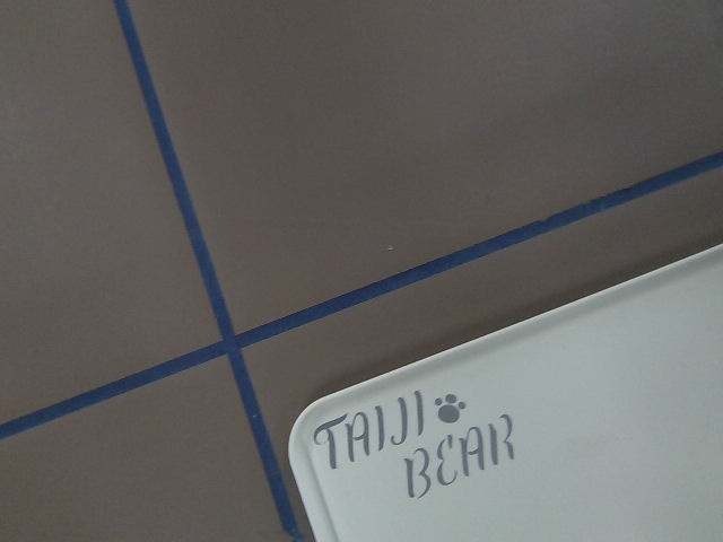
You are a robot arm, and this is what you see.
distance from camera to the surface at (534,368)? 35.8 cm
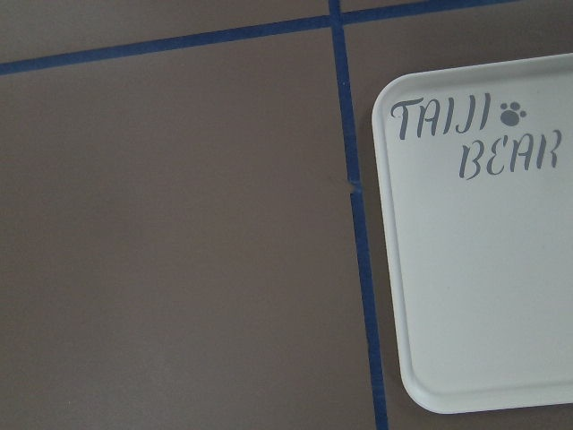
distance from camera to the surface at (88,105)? 35.2 cm
